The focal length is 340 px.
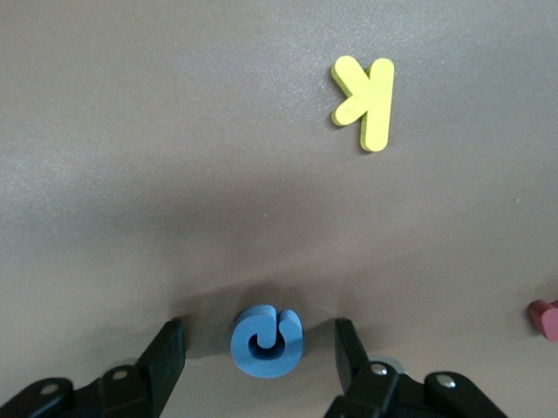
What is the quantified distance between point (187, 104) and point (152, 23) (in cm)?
3.1

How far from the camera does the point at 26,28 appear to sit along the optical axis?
123 millimetres

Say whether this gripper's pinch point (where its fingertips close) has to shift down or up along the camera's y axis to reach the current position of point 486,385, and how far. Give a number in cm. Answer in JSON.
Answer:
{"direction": "down", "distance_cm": 2.4}

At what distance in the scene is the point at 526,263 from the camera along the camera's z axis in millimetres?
147

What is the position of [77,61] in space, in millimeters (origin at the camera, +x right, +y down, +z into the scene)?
(-77, -56, 126)

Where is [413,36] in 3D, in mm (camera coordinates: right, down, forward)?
(50, -66, 127)

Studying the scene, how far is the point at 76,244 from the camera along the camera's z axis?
141 millimetres

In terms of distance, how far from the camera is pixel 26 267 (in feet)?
0.467

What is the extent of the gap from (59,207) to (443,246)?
0.162 metres

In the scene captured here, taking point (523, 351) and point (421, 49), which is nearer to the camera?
point (421, 49)

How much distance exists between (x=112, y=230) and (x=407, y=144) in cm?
12.6

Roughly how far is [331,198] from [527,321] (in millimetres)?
108

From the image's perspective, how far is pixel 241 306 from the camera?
0.148 meters

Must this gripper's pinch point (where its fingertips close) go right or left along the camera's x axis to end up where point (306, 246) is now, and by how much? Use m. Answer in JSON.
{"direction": "right", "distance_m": 0.022}

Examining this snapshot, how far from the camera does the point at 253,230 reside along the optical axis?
14.1cm

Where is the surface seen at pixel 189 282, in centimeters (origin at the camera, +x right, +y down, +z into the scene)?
(-3.9, 3.1, 14.5)

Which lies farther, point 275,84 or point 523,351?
point 523,351

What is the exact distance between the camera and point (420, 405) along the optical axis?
0.099 metres

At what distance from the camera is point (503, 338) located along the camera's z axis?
154mm

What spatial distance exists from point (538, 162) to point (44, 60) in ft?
0.652

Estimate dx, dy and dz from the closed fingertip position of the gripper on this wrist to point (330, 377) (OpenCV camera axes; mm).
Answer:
(34, 18, -7)

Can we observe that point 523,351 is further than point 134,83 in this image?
Yes

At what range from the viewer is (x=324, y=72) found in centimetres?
12.9

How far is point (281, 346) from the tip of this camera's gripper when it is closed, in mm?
21
